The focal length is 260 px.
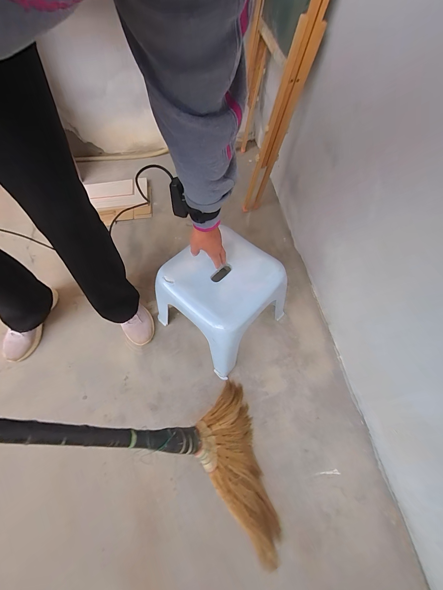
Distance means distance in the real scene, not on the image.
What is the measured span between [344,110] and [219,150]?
0.521 m

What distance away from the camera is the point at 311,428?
28.68 inches

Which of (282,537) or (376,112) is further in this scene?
(282,537)

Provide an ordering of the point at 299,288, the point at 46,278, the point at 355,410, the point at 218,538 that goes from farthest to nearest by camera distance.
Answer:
1. the point at 46,278
2. the point at 299,288
3. the point at 355,410
4. the point at 218,538

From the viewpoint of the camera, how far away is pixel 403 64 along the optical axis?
1.562ft

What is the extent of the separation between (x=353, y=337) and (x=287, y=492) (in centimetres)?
44.2

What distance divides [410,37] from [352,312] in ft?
1.892

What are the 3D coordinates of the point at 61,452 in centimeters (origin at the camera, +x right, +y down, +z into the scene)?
(-42.0, 41.5, 68.1)

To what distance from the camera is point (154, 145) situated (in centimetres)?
128.4

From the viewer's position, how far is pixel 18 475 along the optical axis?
66.3cm

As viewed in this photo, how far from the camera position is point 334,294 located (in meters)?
0.798

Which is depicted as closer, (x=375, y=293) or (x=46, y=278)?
(x=375, y=293)

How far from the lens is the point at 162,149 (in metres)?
1.286

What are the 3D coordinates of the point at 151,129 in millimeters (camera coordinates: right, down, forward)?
(-327, -772, 1212)

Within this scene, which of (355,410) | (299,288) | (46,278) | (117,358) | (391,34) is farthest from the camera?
(46,278)

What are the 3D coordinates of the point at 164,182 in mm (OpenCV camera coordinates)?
(-253, -502, 1152)

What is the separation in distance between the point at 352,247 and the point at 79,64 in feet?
4.034

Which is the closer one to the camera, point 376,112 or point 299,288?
point 376,112

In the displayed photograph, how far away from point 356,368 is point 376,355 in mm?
115

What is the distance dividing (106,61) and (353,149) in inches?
40.26

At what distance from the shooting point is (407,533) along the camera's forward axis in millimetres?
612

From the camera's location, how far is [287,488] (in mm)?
665

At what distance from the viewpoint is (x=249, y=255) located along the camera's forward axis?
69.6 centimetres
